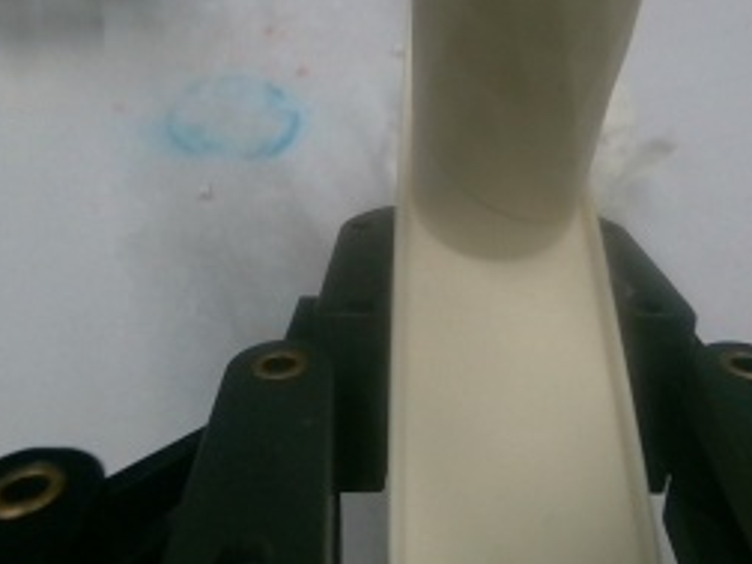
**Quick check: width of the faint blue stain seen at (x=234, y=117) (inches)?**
1.9 inches

